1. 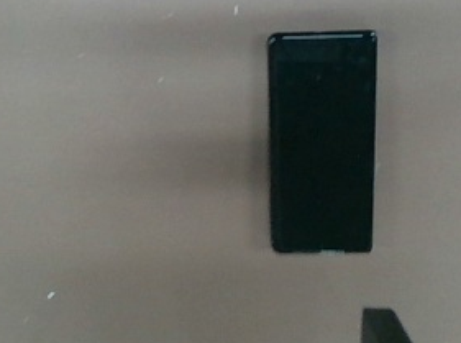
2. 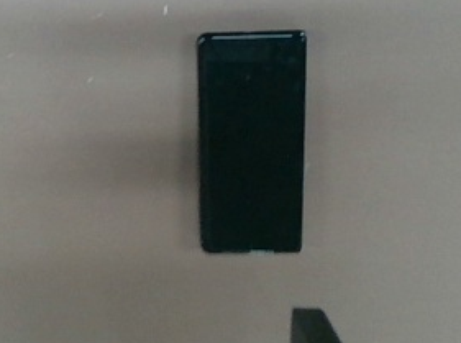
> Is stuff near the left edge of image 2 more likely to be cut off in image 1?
No.
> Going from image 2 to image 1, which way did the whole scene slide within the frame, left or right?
Right.
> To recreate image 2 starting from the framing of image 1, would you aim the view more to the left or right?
Right.
